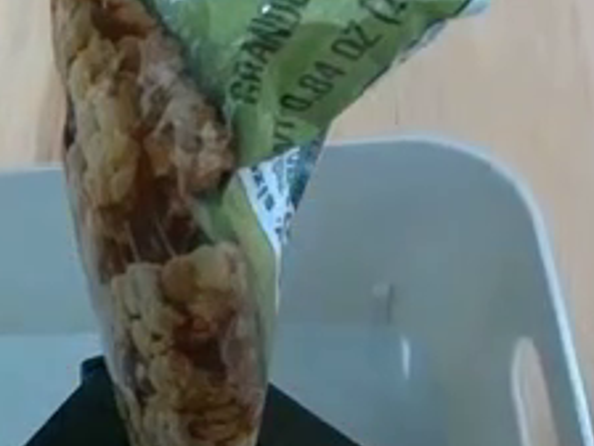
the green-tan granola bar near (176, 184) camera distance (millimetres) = 69
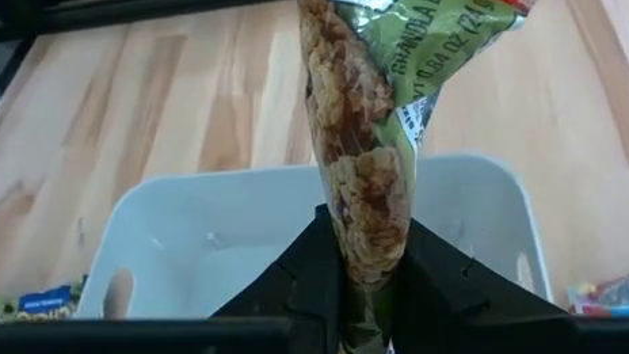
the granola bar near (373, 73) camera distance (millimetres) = 69
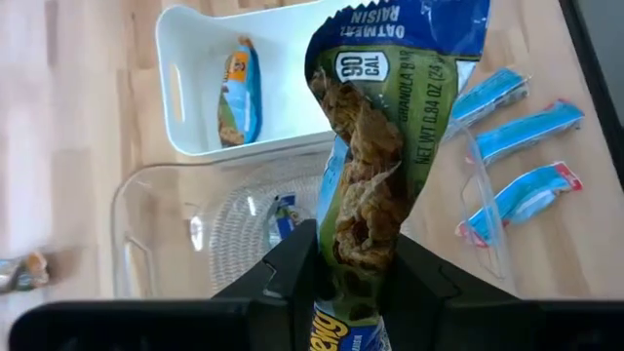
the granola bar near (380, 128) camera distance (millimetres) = 70
